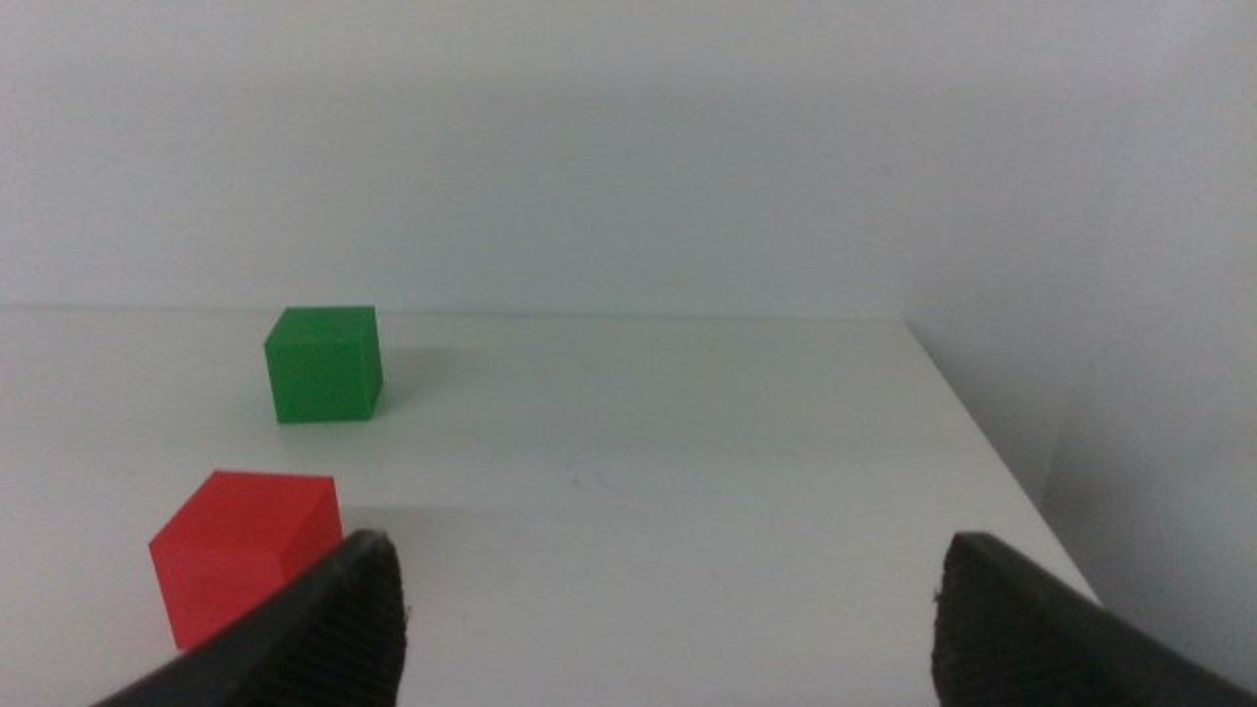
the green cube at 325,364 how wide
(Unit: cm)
about 6.2cm
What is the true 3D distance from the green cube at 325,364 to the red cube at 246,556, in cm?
about 18.0cm
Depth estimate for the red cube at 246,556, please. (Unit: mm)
about 331mm
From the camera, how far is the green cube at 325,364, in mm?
about 495mm
